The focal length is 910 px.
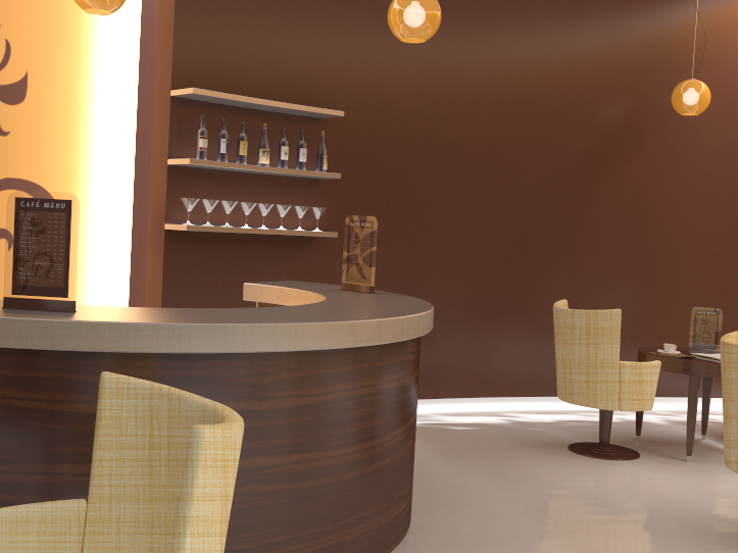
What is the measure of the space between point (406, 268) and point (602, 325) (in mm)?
1779

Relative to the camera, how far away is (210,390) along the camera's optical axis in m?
3.07

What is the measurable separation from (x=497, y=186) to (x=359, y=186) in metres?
1.27

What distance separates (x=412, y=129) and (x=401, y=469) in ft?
12.4

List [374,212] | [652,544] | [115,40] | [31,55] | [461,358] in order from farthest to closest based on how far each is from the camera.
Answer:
[461,358] → [374,212] → [115,40] → [31,55] → [652,544]

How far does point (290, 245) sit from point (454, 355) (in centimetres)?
176

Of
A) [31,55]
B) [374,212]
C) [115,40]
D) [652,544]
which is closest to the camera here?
[652,544]

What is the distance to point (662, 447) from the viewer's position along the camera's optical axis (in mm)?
6572

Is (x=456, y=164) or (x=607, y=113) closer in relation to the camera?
(x=456, y=164)

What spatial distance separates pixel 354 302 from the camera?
166 inches

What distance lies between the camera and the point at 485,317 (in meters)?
7.53

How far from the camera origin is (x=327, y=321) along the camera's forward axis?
10.7 ft

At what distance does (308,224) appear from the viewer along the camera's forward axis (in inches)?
262

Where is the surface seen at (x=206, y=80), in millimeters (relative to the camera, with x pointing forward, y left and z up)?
(6004, 1087, 1316)

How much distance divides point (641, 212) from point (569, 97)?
120cm

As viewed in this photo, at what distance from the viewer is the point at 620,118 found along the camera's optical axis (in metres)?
7.83

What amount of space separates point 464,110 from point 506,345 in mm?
1971

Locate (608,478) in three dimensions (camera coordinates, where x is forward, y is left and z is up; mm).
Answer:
(5628, -1466, -1233)

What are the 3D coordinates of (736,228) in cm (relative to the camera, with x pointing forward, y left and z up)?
(819, -326, 43)

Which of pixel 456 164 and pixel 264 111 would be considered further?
pixel 456 164

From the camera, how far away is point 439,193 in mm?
7257

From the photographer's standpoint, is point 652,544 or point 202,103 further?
point 202,103

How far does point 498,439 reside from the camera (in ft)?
21.3
